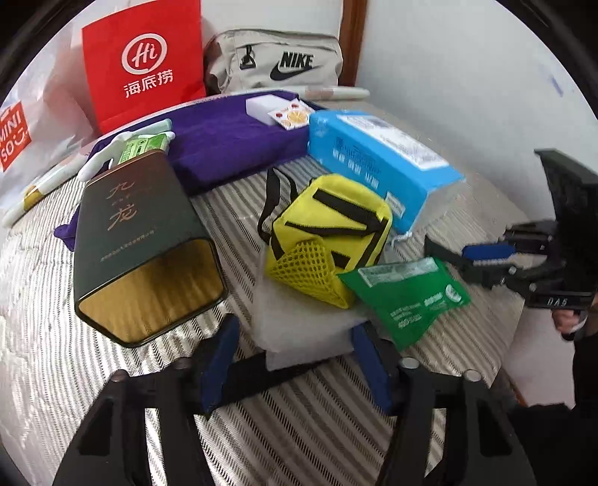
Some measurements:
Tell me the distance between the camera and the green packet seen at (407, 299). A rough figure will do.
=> Estimated at 5 inches.
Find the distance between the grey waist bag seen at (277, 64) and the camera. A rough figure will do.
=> Maybe 14 inches.
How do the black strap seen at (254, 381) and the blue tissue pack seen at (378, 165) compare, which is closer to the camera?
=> The black strap is closer to the camera.
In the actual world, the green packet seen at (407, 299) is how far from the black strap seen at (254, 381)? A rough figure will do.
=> Somewhere around 4 inches.
